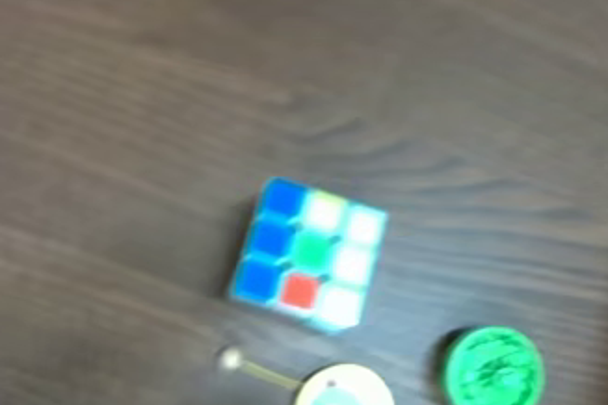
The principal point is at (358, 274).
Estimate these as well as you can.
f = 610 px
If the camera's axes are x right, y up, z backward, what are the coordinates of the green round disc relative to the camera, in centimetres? (7.0, -5.4, -31.6)
